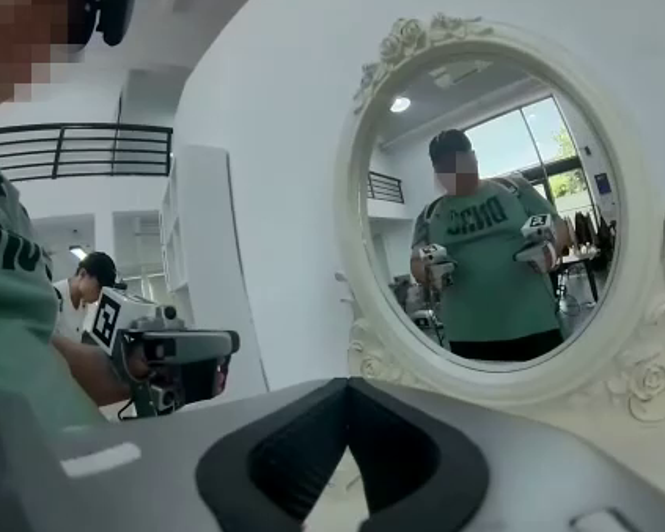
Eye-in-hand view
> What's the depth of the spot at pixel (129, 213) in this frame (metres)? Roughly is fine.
2.36 meters
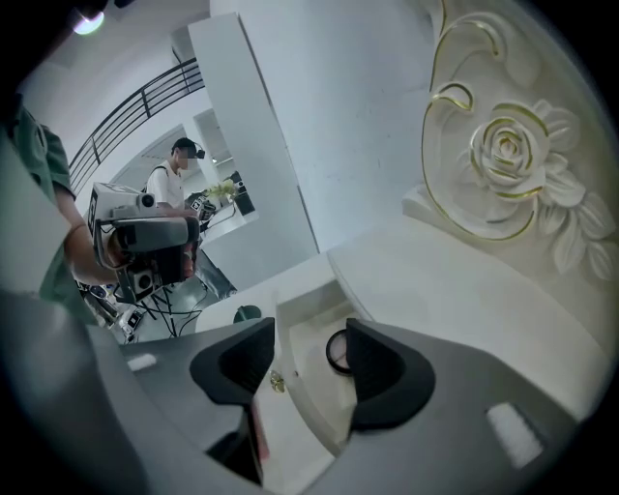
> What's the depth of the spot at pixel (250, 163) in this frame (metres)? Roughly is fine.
0.59 meters
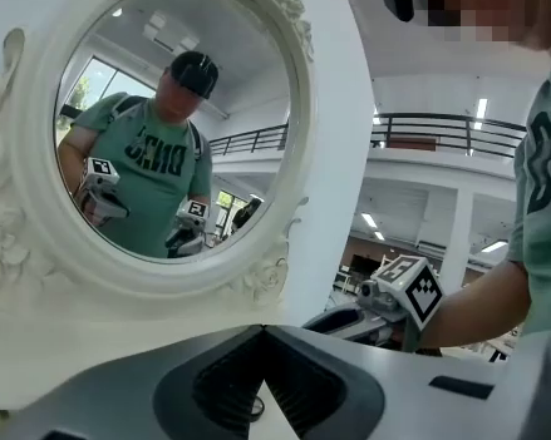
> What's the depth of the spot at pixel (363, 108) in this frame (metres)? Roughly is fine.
0.84 meters
